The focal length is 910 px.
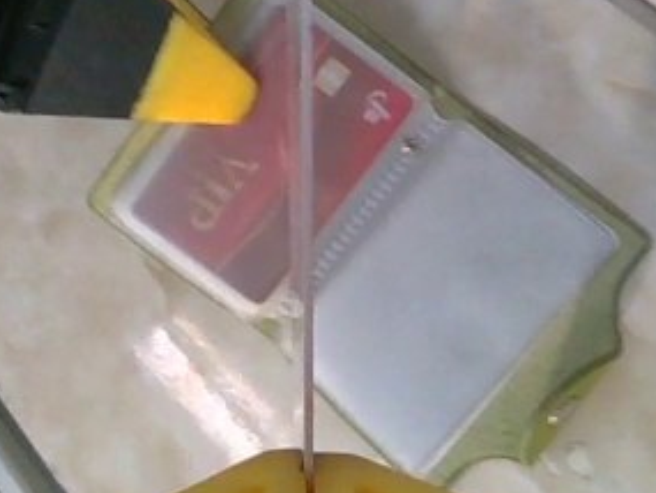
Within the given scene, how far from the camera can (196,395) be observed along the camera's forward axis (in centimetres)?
33.1

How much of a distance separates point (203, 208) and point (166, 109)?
54 millimetres

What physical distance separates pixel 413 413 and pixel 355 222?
0.065 m

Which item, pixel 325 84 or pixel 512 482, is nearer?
pixel 512 482

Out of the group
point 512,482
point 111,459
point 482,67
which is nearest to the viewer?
point 512,482

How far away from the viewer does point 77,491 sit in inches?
13.62

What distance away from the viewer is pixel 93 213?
14.24 inches

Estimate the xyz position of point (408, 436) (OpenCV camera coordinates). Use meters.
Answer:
(0.025, 0.060, 0.296)

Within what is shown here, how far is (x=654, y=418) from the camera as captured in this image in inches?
10.60

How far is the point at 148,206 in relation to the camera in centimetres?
32.5

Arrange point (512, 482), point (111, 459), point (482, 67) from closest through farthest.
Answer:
1. point (512, 482)
2. point (482, 67)
3. point (111, 459)

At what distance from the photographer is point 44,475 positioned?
0.356 meters

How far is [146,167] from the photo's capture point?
32.5cm

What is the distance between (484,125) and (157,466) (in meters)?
0.168

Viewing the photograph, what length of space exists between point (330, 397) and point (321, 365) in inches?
0.43

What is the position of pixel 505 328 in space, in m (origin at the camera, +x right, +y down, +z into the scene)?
(0.055, 0.025, 0.289)

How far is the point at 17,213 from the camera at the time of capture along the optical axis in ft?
1.239

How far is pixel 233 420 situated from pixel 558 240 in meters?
0.128

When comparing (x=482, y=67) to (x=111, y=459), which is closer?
(x=482, y=67)

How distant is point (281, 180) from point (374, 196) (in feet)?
0.109

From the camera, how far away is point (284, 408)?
12.46 inches

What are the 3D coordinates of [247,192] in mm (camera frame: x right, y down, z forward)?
(-28, -19, 316)
